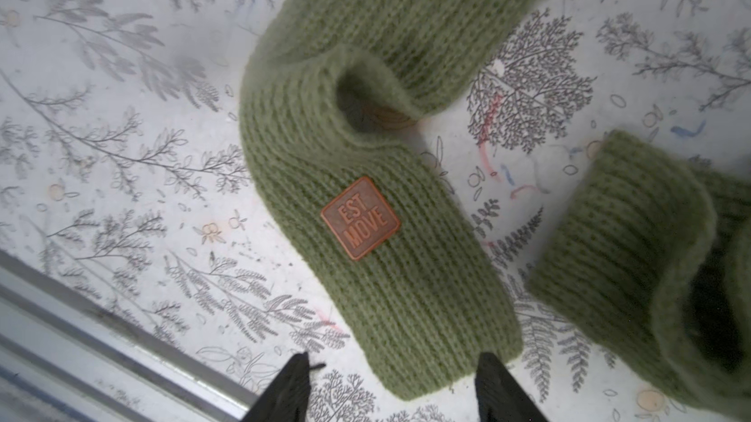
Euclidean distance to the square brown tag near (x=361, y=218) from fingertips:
2.8 inches
